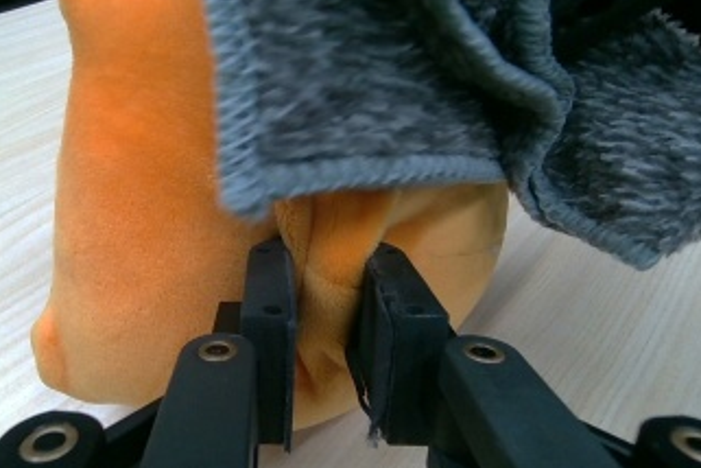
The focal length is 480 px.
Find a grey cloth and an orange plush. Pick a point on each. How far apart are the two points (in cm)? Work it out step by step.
Grey cloth: at (402, 88), depth ≈ 10.0 cm
Orange plush: at (151, 246), depth ≈ 10.5 cm
Difference across the image ≈ 6.4 cm
Depth difference = 10.5 - 10.0 = 0.5 cm
Straight-line distance = sqrt(difference across the image^2 + depth difference^2) = sqrt(6.4^2 + 0.5^2) = 6.4 cm
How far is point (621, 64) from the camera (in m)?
0.10
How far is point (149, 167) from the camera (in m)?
0.11
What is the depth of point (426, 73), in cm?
10.2
